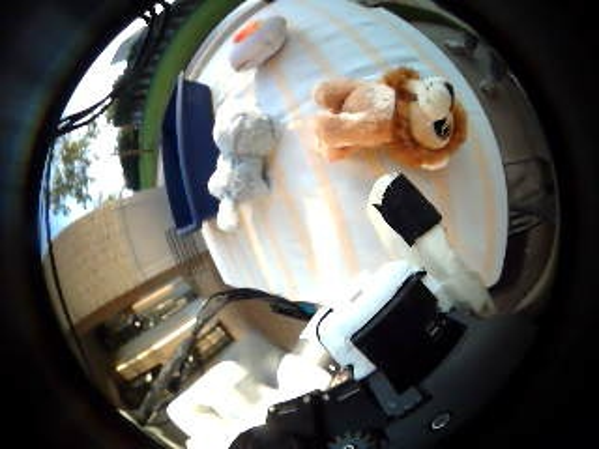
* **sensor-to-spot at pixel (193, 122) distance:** 8 inches
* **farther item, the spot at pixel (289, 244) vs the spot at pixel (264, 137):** The spot at pixel (289, 244)
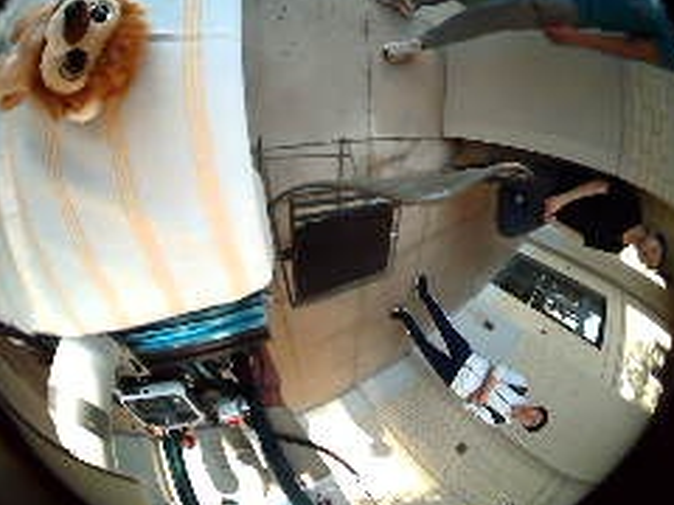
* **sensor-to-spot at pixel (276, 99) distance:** 27 inches
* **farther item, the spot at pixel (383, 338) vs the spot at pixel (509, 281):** The spot at pixel (509, 281)
